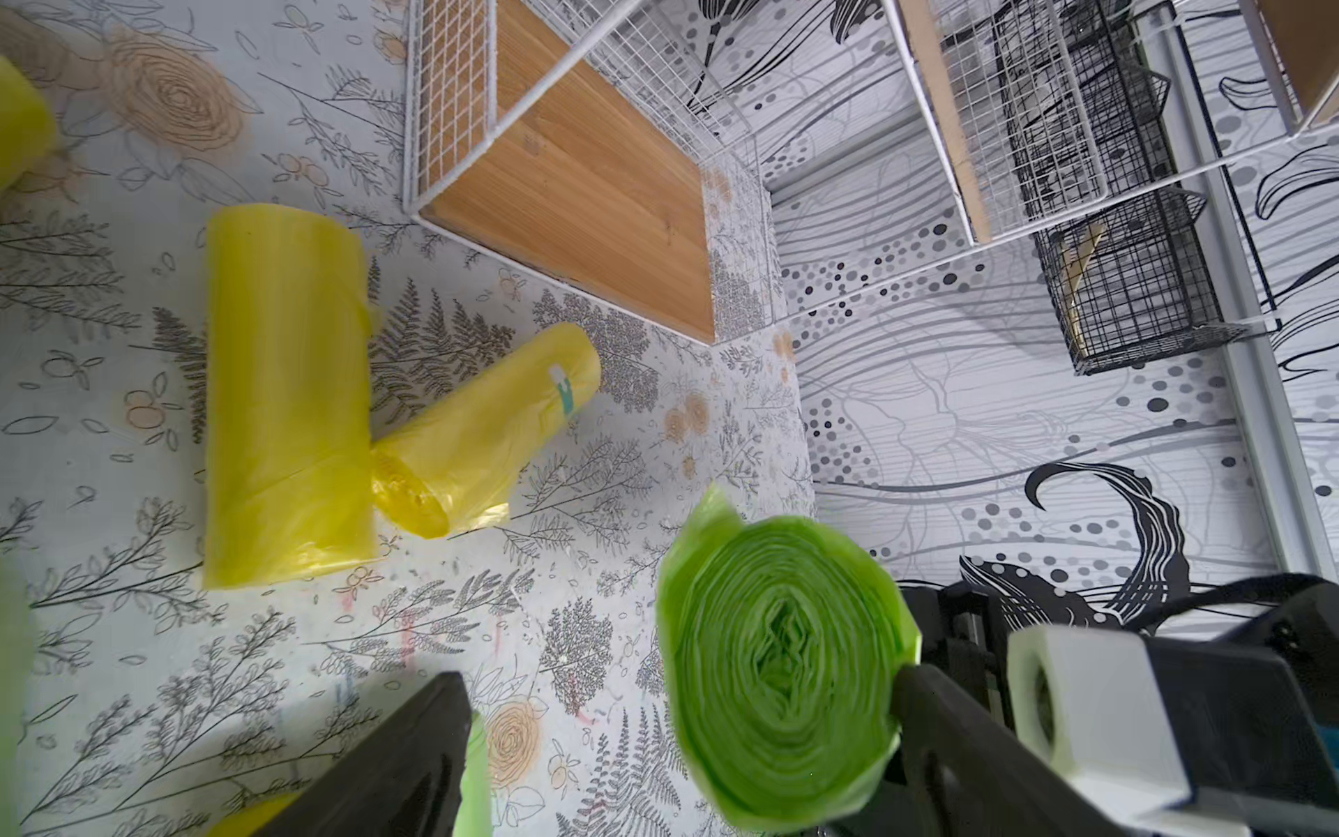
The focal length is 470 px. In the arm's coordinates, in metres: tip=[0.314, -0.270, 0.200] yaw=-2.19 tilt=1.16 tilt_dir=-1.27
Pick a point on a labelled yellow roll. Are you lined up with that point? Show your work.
Labelled yellow roll: at (448, 463)
Where the gripper would land if it went straight down: (678, 687)
Offset right in the image ~ 0.018 m, ignoring height (the point only appears left of the landing spot because of the viewpoint)
Offset up in the image ~ 0.070 m
Image right, in the arm's axes = (cos(yaw), sin(yaw)) = (cos(-2.19), sin(-2.19)) = (-0.580, -0.814)
Image up, in the arm's axes = (-sin(yaw), cos(yaw)) = (0.814, -0.580)
Move = offset right * image right + offset up * image up = 0.018 * (-0.580, -0.814) + 0.070 * (0.814, -0.580) = (0.047, -0.055) m
Target = tip + move = (0.314, -0.270) + (0.047, -0.055) = (0.361, -0.325) m
Distance to move = sqrt(0.047**2 + (-0.055)**2) = 0.072 m
Lined up (within 0.02 m)? 0.072 >= 0.02, so no
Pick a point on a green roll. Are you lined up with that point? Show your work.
Green roll: at (783, 617)
Where the gripper would land if it went straight down: (678, 687)
Offset right in the image ~ 0.011 m
Offset up in the image ~ 0.013 m
Image right, in the arm's axes = (cos(yaw), sin(yaw)) = (cos(-2.19), sin(-2.19)) = (-0.580, -0.814)
Image up, in the arm's axes = (-sin(yaw), cos(yaw)) = (0.814, -0.580)
Move = offset right * image right + offset up * image up = 0.011 * (-0.580, -0.814) + 0.013 * (0.814, -0.580) = (0.004, -0.016) m
Target = tip + move = (0.314, -0.270) + (0.004, -0.016) = (0.318, -0.286) m
Distance to move = sqrt(0.004**2 + (-0.016)**2) = 0.016 m
Lined up (within 0.02 m)? 0.016 < 0.02, so yes
